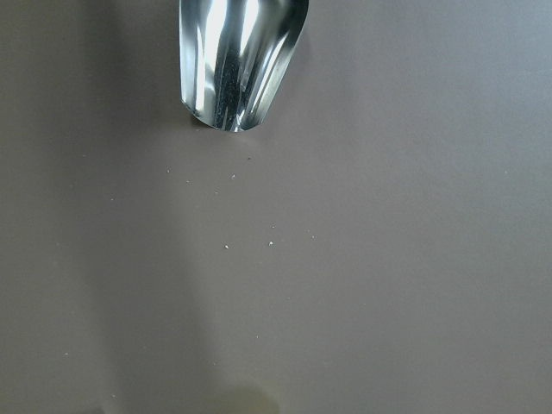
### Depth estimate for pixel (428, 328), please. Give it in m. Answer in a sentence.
Pixel (428, 328) sits 0.370 m from the camera.

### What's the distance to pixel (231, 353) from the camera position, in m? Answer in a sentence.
The distance from the camera to pixel (231, 353) is 0.363 m.

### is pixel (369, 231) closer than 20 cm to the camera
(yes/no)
no

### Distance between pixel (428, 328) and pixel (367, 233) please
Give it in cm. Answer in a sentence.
Pixel (428, 328) and pixel (367, 233) sit about 10.7 cm from each other.

